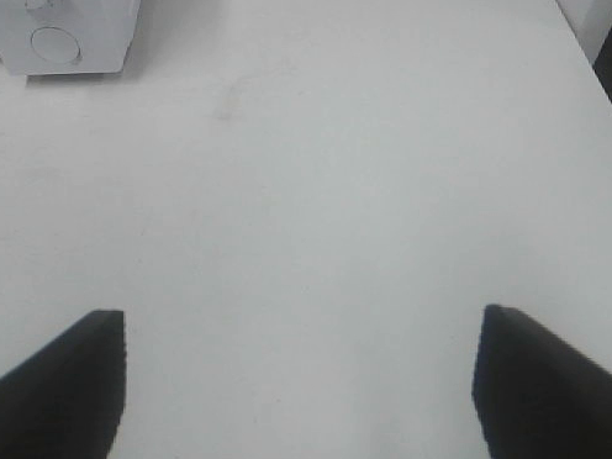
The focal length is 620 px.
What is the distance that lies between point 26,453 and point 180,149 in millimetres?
393

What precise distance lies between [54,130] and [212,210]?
151mm

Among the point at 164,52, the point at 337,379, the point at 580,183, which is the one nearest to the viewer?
the point at 337,379

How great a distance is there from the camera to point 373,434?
0.334 metres

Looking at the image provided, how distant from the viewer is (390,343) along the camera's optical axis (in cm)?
36.5

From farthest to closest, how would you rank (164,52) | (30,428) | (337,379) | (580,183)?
(164,52)
(580,183)
(337,379)
(30,428)

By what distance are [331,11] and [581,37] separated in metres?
0.229

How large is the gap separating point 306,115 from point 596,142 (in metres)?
0.220

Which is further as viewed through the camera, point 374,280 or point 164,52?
point 164,52

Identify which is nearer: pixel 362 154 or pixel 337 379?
pixel 337 379

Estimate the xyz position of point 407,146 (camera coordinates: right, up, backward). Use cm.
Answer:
(7.7, 6.3, -46.2)

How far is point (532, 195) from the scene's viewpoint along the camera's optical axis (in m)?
0.434

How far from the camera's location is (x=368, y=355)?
0.361m

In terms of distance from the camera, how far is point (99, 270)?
0.395m

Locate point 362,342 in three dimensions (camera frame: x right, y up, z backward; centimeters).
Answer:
(3.3, -6.6, -36.5)

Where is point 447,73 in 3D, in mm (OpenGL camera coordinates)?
(119, 131, -514)

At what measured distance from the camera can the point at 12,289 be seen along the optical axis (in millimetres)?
387

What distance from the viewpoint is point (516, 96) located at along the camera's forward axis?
496 mm

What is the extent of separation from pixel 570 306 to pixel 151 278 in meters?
0.258

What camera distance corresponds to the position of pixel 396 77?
1.676 feet

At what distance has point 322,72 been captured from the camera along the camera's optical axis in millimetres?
513

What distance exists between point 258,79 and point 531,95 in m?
0.223
